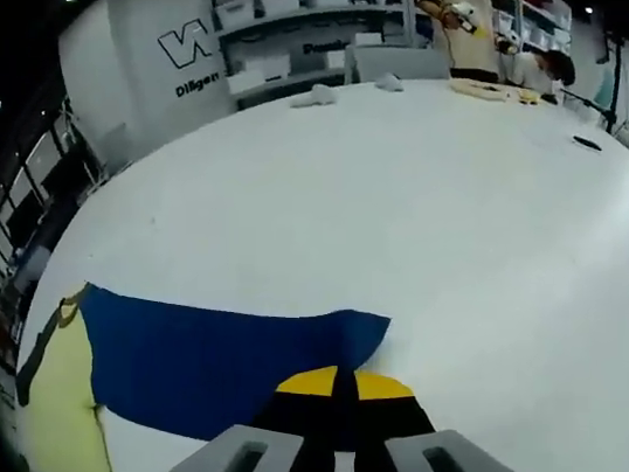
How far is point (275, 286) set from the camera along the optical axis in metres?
0.208

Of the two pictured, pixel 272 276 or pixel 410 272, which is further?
pixel 272 276

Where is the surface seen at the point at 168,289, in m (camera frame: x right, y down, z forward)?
(-0.163, 0.054, 0.235)

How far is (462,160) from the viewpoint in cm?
29.4

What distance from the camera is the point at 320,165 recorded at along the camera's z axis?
34.4cm

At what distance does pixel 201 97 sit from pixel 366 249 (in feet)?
8.250

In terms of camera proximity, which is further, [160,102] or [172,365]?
[160,102]

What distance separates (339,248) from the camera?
0.731 ft

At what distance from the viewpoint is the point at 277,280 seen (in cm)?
21.2

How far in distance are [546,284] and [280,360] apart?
23.2 cm

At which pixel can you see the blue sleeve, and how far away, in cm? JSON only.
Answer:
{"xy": [216, 361], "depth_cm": 16.3}

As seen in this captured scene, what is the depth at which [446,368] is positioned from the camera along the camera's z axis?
0.127 m

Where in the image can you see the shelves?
[304,12]

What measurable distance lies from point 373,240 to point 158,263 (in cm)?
26.2

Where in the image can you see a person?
(458, 16)

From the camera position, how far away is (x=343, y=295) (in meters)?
0.188

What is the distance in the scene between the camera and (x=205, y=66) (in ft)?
5.829

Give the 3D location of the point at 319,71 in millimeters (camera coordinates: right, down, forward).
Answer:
(4, -1281, 1615)

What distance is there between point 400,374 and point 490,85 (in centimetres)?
103.9

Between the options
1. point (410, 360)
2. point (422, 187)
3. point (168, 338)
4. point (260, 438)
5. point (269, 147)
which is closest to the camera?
point (260, 438)
